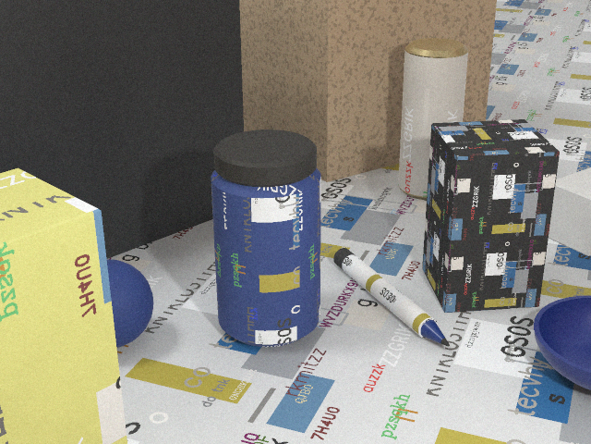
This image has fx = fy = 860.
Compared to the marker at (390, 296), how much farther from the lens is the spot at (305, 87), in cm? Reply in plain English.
Around 20.7 cm deeper.
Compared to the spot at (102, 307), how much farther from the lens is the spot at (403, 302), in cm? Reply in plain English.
Around 22.3 cm deeper.
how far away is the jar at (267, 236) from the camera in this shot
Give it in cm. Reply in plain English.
That's 51.7 cm.
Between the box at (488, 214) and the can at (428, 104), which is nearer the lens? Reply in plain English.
The box.
